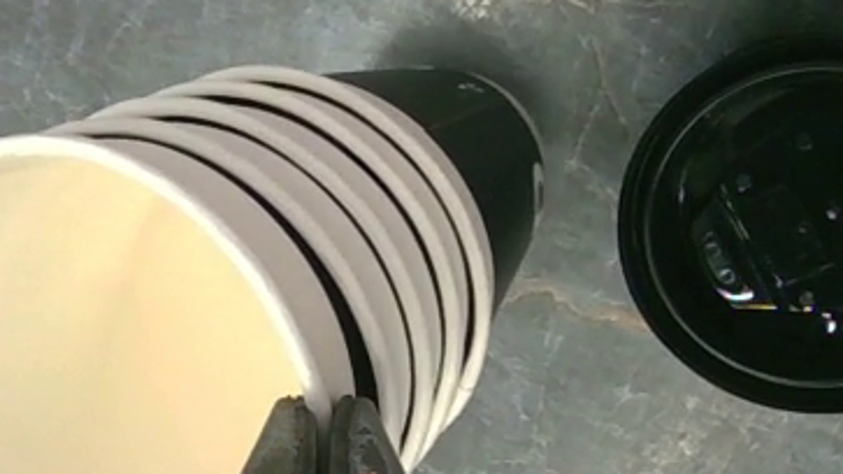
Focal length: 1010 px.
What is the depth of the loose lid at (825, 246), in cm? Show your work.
Real span ≈ 8.8 cm
Endpoints: (825, 40), (825, 412)
Span in the image = 412 - 40 = 372 px
Depth = focal length * real span / span in the image = 1010 * 8.8 / 372 = 23.9 cm
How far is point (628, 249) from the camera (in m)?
0.258
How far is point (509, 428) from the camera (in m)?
0.349
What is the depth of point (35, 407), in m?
0.188
